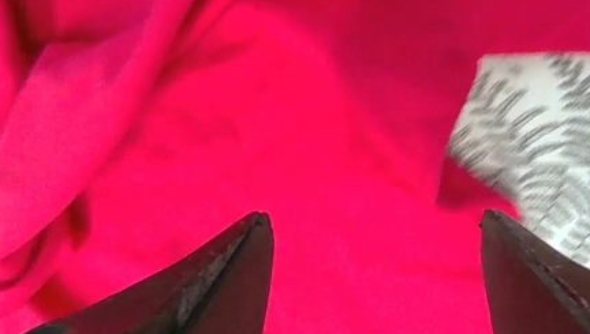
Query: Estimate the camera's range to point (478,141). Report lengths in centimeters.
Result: Point (478,141) sits about 22 cm away.
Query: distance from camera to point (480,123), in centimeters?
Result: 22 cm or so.
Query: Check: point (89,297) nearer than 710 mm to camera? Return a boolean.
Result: True
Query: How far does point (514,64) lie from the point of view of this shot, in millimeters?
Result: 207 mm from the camera.
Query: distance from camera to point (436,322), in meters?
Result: 0.25 m, roughly.
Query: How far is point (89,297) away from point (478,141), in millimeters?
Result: About 215 mm.
